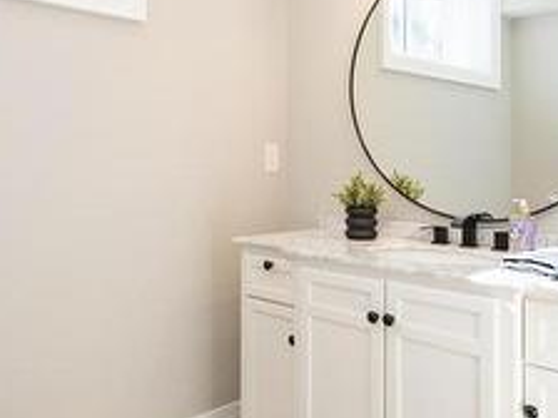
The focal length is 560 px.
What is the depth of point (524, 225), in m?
1.762
